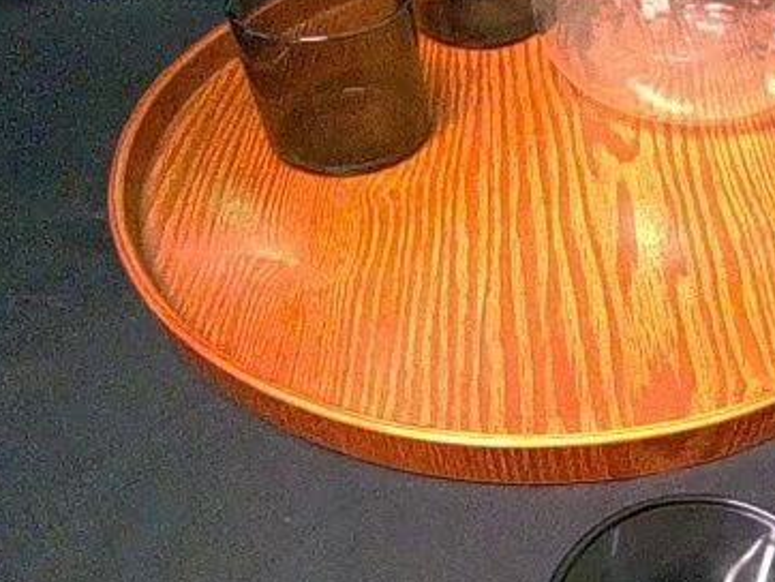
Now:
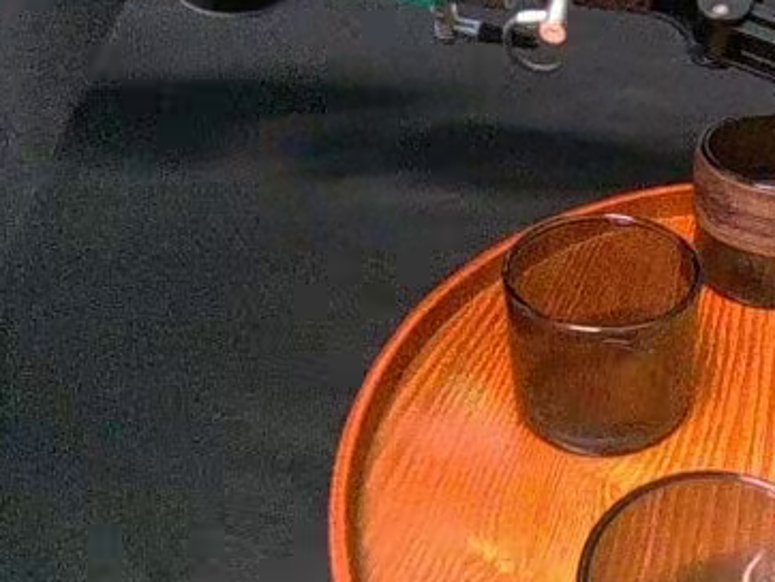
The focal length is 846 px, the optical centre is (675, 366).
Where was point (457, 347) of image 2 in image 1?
[204, 116]
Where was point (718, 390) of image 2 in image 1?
[454, 112]
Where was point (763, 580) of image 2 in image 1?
moved
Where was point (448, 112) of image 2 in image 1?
out of view
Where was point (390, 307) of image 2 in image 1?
[126, 97]
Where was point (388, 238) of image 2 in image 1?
[104, 42]
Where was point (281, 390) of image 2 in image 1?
[34, 178]
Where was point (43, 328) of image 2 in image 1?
out of view
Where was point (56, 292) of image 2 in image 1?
out of view
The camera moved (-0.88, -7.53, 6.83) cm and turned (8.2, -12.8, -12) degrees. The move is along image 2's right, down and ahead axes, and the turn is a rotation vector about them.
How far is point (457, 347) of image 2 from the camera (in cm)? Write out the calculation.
Match in image 1: (204, 116)
Lens distortion: small
Corrected for the turn = (204, 116) rotated by (-8.2, 12.8, 12) degrees = (479, 195)
Disparity in y = 195 - 347 = -152 px
Pixels from centre = 195 - 366 = -171 px
Depth = (focal length * move down - pixels from centre * move ahead) / disparity = (846 * (-7.53) - (-171) * 6.83) / (-152) = (-6370.38 - (-1167.93)) / (-152) = -5202.45 / (-152) = 34.2 cm
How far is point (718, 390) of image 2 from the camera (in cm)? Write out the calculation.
Match in image 1: (454, 112)
Lens distortion: small
Corrected for the turn = (454, 112) rotated by (-8.2, 12.8, 12) degrees = (692, 225)
Disparity in y = 225 - 390 = -165 px
Pixels from centre = 225 - 366 = -141 px
Depth = (focal length * move down - pixels from centre * move ahead) / disparity = (846 * (-7.53) - (-141) * 6.83) / (-165) = (-6370.38 - (-963.03)) / (-165) = -5407.35 / (-165) = 32.8 cm
